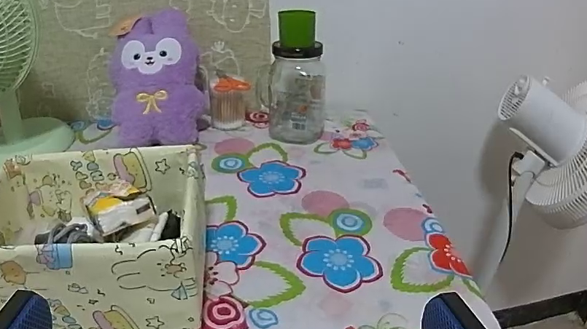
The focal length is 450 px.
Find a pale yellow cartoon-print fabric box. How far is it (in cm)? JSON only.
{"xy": [87, 274], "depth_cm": 30.2}
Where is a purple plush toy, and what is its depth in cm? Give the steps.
Location: (160, 84)
Endpoints: (111, 80), (195, 75)
Span in the image = √((195 − 111)² + (80 − 75)²) = 84 px
Real span ≈ 13.0 cm
Distance from the camera = focal length × real span / span in the image = 450 × 13.0 / 84 = 69.6 cm
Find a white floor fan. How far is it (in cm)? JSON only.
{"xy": [575, 150], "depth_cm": 61.0}
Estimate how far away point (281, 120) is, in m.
0.653
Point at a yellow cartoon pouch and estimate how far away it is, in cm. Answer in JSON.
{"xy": [119, 212], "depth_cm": 36.1}
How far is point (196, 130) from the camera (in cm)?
66.4
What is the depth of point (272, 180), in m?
0.564
